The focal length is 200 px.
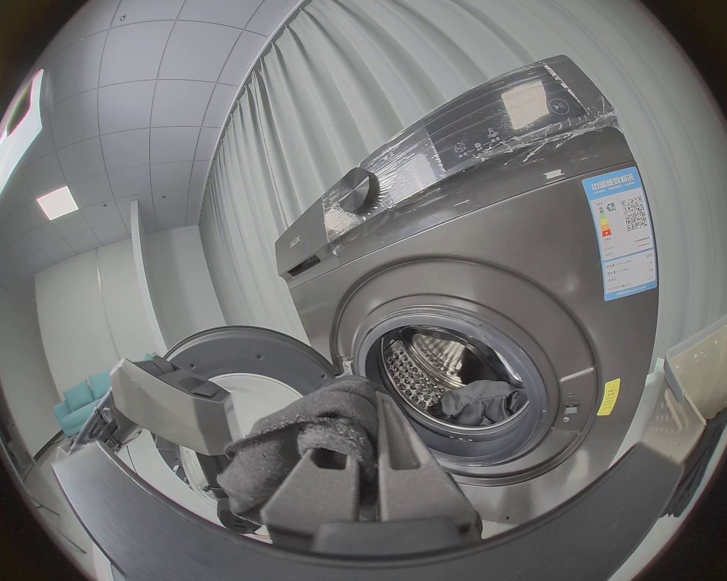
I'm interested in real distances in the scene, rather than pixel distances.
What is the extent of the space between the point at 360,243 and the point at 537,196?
208 millimetres

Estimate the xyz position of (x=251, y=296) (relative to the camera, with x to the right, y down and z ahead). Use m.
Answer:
(-1.253, 0.071, 2.035)

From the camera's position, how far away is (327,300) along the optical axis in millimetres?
356

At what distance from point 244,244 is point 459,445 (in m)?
2.249

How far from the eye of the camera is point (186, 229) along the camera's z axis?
3.171 m

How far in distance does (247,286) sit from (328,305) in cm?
211.4

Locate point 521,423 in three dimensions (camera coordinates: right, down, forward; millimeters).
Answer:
(257, 218, 227)

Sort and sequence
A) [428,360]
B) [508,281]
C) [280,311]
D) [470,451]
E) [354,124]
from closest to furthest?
[508,281] < [470,451] < [428,360] < [354,124] < [280,311]

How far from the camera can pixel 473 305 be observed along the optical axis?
0.679ft

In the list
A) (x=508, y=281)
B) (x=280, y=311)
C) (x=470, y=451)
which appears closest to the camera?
(x=508, y=281)

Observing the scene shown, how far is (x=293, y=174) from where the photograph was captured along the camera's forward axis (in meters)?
1.104

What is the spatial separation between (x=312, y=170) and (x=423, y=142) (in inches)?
41.07

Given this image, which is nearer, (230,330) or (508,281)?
(508,281)

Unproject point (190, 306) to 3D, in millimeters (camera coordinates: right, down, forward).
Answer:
(-3218, 309, 2916)

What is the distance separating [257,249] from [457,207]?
1848 millimetres

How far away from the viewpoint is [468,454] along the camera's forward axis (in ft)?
0.888

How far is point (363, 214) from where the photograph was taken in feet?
0.791

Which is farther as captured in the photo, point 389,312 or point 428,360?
point 428,360

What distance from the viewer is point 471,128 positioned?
0.138 m

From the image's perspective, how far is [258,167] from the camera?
4.432 feet

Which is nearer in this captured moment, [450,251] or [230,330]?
[450,251]

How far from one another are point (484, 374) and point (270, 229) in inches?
63.50

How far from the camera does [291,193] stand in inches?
45.61
